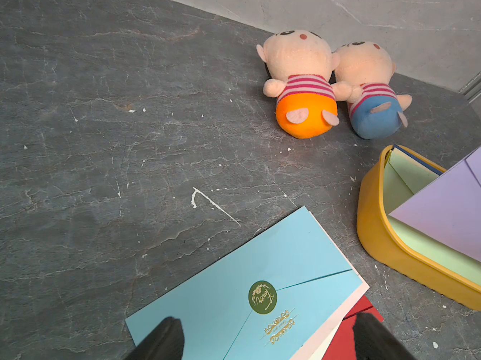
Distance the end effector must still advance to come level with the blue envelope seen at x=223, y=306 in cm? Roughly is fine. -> 10 centimeters
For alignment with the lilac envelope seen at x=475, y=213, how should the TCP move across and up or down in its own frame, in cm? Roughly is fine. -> right by 22 centimeters; down by 4 centimeters
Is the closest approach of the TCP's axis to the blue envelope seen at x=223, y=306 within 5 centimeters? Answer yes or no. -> no
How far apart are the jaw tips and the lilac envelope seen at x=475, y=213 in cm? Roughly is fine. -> 27 centimeters
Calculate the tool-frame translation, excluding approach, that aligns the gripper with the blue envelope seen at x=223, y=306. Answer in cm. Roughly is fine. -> left by 4 centimeters; down by 11 centimeters
